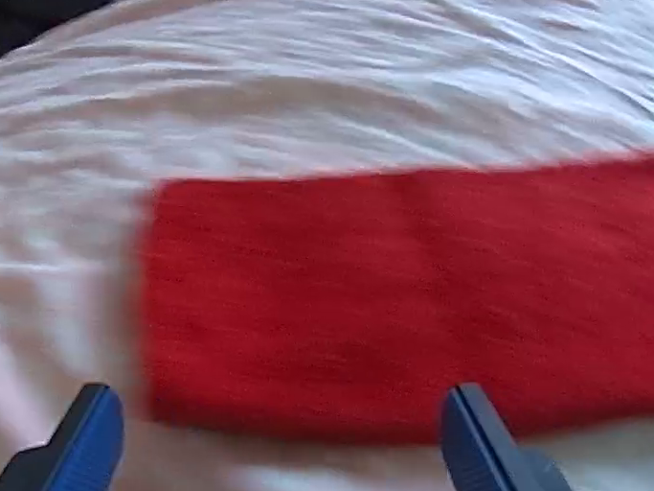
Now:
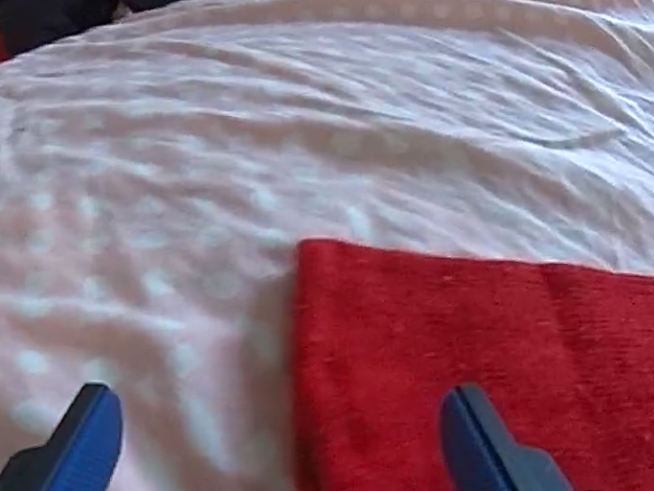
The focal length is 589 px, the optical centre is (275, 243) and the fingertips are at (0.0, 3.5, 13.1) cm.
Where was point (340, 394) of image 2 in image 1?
[179, 300]
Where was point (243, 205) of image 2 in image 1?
[115, 167]
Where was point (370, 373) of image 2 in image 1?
[207, 281]
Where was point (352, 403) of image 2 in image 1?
[190, 306]
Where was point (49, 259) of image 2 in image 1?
out of view
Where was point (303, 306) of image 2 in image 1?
[153, 236]
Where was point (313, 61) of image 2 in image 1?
[191, 40]
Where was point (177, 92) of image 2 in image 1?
[69, 88]
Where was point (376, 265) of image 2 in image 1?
[220, 193]
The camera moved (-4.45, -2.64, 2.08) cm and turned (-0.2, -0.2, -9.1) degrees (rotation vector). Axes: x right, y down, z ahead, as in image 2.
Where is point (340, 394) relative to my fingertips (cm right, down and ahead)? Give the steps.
In image 1: (179, 300)
Lens distortion: small
With the camera's turn undone = (179, 300) rotated by (0.2, 0.2, 9.1) degrees = (173, 282)
Parallax in x = 173 − 340 = -167 px
Pixels from centre = 173 − 275 = -102 px
Depth = (focal length × move right − pixels from centre × move ahead) ÷ parallax = (589 × (-4.45) − (-102) × 2.08) ÷ (-167) = (-2621.05 − (-212.16)) ÷ (-167) = -2408.89 ÷ (-167) = 14.4 cm
Right of the camera = (x − centre x) × depth ÷ focal length = (340 − 275) × 14.4 ÷ 589 = 1.6 cm
Down from the camera = (y − centre y) × depth ÷ focal length = (394 − 243) × 14.4 ÷ 589 = 3.7 cm
Offset = (right, down, depth) − fingertips = (1.6, 3.7, 14.4) − (0.0, 3.5, 13.1) = (1.6, 0.2, 1.3) cm
Would the fingertips close on that exact spot? maybe
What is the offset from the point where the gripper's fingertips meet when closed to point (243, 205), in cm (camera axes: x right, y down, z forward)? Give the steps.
In image 1: (115, 167)
Lens distortion: small
With the camera's turn undone = (115, 167) rotated by (0.2, 0.2, 9.1) degrees = (131, 141)
Parallax in x = 131 − 243 = -112 px
Pixels from centre = 131 − 275 = -144 px
Depth = (focal length × move right − pixels from centre × move ahead) ÷ parallax = (589 × (-4.45) − (-144) × 2.08) ÷ (-112) = (-2621.05 − (-299.52)) ÷ (-112) = -2321.53 ÷ (-112) = 20.7 cm
Right of the camera = (x − centre x) × depth ÷ focal length = (243 − 275) × 20.7 ÷ 589 = -1.1 cm
Down from the camera = (y − centre y) × depth ÷ focal length = (205 − 243) × 20.7 ÷ 589 = -1.3 cm
Offset = (right, down, depth) − fingertips = (-1.1, -1.3, 20.7) − (0.0, 3.5, 13.1) = (-1.1, -4.8, 7.6) cm
Would the fingertips close on that exact spot? no
